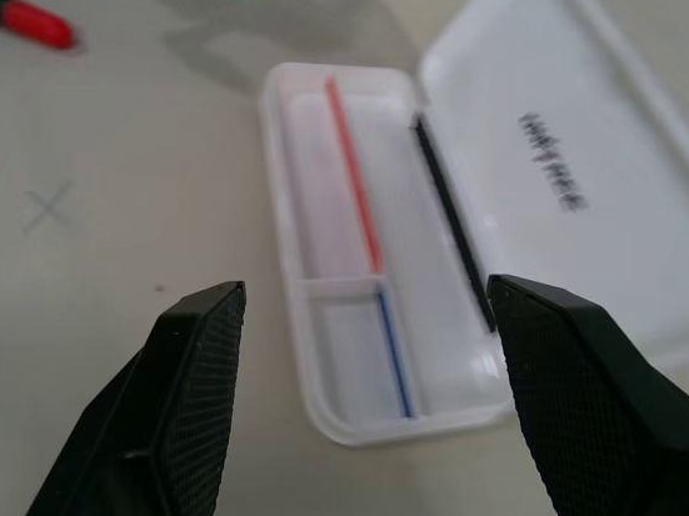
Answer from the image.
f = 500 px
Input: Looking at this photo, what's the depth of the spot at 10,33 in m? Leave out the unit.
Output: 0.276
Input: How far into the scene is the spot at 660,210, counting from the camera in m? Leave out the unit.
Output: 0.192
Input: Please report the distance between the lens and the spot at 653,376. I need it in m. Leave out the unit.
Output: 0.066
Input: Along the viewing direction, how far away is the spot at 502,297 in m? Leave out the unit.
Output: 0.100
